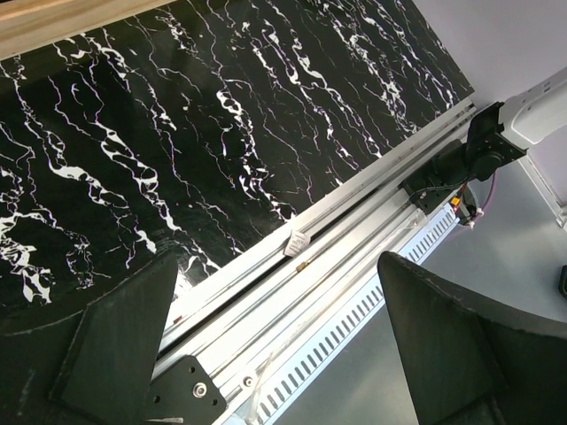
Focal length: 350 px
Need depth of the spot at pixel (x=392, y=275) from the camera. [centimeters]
Approx. 13.5 centimeters.

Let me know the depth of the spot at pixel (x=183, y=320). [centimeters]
Approx. 37.0 centimeters.

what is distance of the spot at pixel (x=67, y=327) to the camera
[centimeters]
Approx. 7.4 centimeters.

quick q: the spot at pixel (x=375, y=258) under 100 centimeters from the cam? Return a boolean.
True

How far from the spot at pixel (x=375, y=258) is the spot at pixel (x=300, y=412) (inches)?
Approx. 8.9 inches.

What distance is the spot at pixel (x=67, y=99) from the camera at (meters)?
Approx. 0.384 meters.

